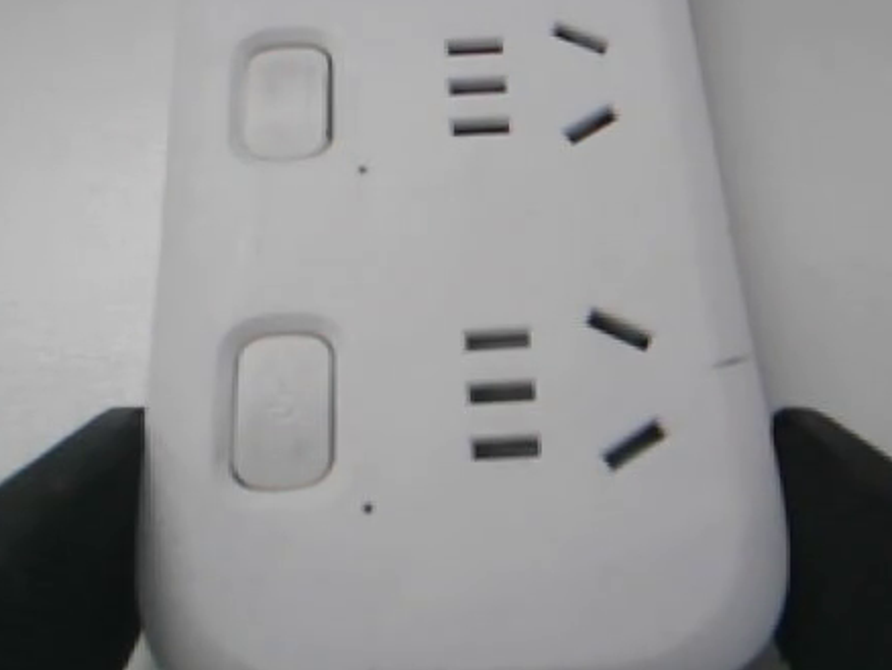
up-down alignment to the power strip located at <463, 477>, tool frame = up: 12 mm
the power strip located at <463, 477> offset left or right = left: 1 mm
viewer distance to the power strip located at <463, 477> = 107 mm
